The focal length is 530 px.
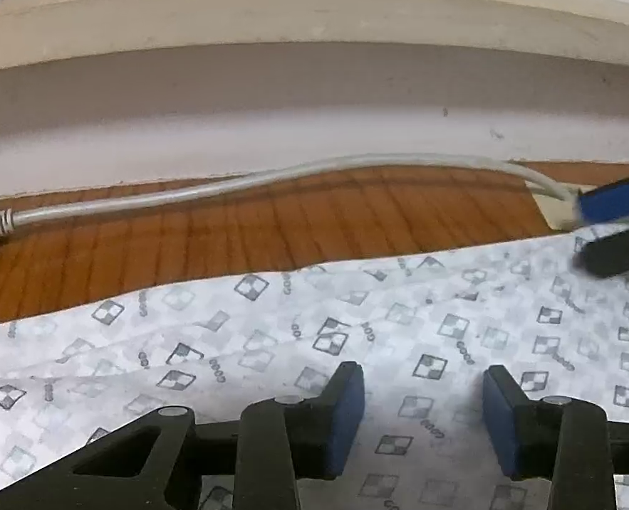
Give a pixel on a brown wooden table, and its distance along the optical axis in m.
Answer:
(271, 219), 0.261 m

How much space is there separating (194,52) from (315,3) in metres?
0.076

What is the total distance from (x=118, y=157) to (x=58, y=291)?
9.2 cm

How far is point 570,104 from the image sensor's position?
308mm

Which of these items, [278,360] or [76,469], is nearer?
[76,469]

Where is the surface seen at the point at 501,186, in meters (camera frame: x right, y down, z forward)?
(0.107, -0.040, 0.296)

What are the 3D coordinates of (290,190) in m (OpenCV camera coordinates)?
(-0.013, -0.034, 0.283)

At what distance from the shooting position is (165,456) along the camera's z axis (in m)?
0.084

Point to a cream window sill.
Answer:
(341, 13)

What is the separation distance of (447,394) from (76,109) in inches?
9.05

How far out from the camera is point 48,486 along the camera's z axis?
0.072 meters

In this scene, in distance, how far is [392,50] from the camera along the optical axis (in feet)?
0.894

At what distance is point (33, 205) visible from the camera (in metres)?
0.268

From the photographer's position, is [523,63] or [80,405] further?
[523,63]

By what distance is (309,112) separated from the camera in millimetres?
284

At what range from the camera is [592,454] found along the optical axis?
73mm

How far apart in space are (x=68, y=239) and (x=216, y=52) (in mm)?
118

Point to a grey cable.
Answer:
(271, 178)

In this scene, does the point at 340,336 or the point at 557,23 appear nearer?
the point at 340,336

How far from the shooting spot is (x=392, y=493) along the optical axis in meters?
0.132

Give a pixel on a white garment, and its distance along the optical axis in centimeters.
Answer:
(484,333), 17.7 centimeters
